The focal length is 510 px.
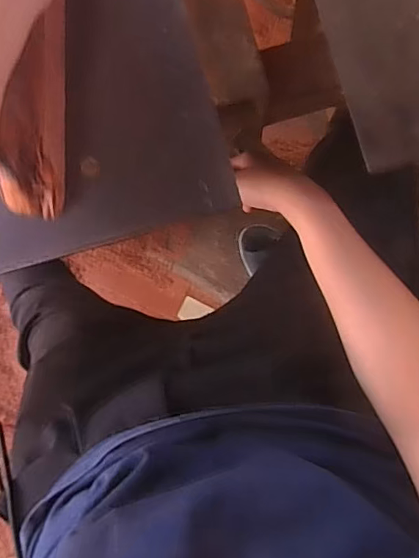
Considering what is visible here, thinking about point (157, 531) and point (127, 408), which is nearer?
point (157, 531)

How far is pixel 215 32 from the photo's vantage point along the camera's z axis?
1.447 feet

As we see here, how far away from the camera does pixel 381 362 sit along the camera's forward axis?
394 mm

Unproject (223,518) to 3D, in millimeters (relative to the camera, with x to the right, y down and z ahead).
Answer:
(8, 132, 296)

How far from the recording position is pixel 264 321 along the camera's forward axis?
1.611 ft

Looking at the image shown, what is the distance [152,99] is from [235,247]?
2.421ft

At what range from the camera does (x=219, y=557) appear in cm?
28.1

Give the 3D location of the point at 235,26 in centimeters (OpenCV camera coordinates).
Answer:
(2.5, -23.3, 44.2)

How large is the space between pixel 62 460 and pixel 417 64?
0.437 m

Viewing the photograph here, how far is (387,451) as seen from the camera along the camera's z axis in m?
0.400

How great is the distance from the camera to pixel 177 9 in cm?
35.9

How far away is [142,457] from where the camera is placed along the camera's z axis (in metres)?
0.368

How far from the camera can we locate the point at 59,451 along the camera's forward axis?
43.7 centimetres

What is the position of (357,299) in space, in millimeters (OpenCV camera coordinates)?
(122, 14, 414)

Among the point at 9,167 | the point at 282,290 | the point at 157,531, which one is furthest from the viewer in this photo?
the point at 282,290

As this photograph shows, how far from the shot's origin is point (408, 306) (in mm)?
404

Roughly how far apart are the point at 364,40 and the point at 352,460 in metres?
0.337

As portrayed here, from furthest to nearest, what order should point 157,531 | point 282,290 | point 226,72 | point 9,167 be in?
point 282,290, point 226,72, point 9,167, point 157,531

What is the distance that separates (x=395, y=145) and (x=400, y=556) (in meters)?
0.290

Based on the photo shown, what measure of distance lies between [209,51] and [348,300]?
25.3cm

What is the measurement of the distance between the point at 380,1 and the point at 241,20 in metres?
0.122

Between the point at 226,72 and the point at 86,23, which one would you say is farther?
the point at 226,72
